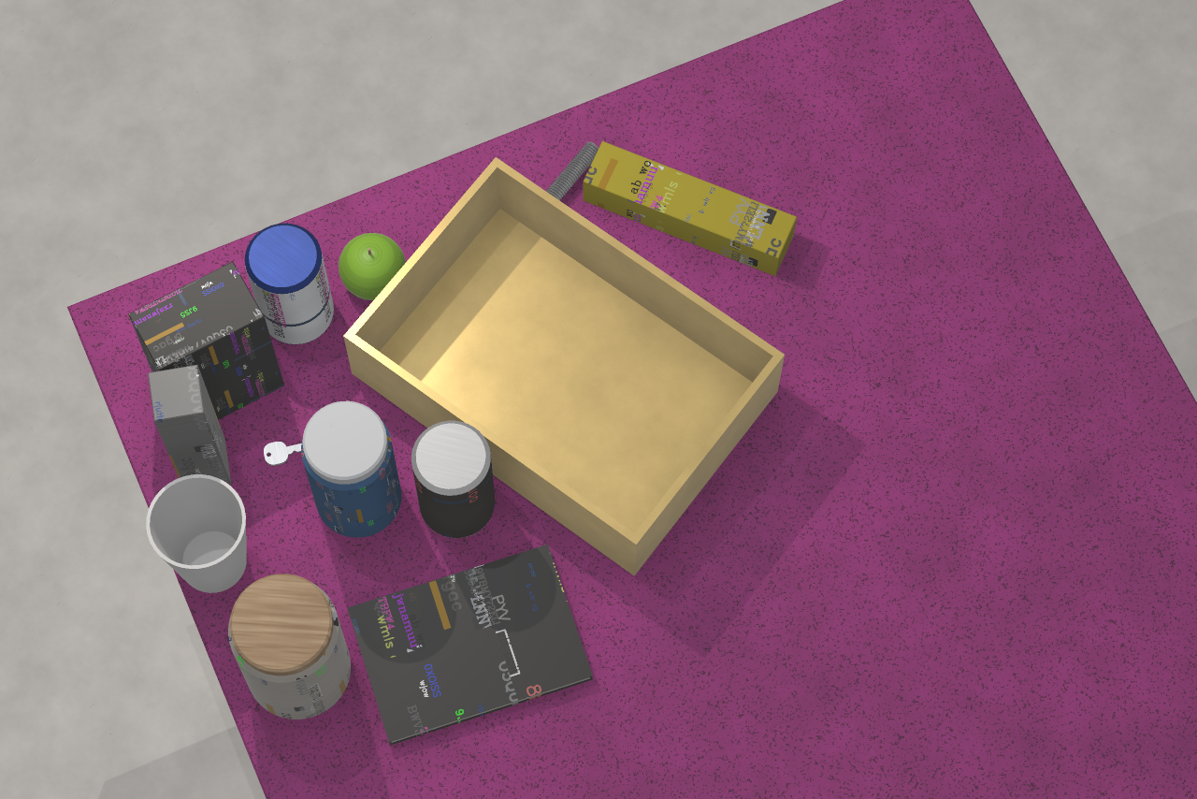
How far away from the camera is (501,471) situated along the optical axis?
2.250 metres

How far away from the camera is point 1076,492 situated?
2276 mm

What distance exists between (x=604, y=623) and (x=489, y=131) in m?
1.138

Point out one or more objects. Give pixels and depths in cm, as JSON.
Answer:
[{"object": "box", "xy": [688, 208], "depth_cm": 232.7}]

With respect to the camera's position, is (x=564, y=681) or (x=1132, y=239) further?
(x=1132, y=239)

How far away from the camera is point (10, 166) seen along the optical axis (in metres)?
3.209

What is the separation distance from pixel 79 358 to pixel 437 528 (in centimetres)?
101.4

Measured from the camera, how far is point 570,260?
92.51 inches

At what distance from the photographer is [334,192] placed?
319.9 centimetres

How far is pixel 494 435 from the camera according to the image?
2.198 metres

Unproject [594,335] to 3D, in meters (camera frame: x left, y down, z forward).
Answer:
(0.004, -0.057, 2.324)

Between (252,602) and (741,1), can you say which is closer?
(252,602)

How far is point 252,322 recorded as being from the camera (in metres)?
2.159

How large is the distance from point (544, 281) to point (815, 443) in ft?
0.935

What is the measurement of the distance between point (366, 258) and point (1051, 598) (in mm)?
667

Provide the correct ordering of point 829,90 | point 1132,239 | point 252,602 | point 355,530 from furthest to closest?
point 1132,239, point 829,90, point 355,530, point 252,602

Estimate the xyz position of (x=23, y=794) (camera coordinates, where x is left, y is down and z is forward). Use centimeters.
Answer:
(64.7, 44.5, 292.6)

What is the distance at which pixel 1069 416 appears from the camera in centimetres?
230.1
